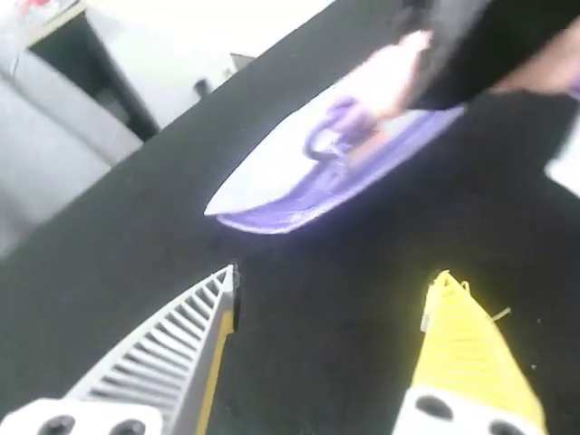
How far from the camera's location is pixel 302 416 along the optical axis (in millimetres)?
228

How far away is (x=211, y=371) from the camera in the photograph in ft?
0.312

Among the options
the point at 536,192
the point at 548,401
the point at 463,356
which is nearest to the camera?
the point at 463,356

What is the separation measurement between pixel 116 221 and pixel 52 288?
0.086 meters

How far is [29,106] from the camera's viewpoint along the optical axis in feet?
1.806

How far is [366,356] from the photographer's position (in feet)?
0.771

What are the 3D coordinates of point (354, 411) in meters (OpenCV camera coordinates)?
(0.040, 0.106, 0.218)

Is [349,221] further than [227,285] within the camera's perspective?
Yes

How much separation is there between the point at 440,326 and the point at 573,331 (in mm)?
142

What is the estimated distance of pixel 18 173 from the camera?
1.766 feet

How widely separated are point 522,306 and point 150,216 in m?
0.323

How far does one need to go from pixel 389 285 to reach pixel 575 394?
10.3 cm

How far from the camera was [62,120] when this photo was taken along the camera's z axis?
59.3cm

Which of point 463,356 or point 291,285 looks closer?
point 463,356

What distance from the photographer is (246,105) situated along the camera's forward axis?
485 mm

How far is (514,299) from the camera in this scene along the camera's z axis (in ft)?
0.718

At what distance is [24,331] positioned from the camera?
36.8 cm

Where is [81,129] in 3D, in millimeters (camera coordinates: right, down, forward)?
(-292, -122, 611)

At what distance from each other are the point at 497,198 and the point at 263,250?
16.6 cm

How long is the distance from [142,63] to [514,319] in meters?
1.385

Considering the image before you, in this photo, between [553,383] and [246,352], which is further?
[246,352]

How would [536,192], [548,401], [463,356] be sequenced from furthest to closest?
[536,192]
[548,401]
[463,356]

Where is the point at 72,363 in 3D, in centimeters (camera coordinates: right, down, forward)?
(-15.9, 11.7, 31.9)
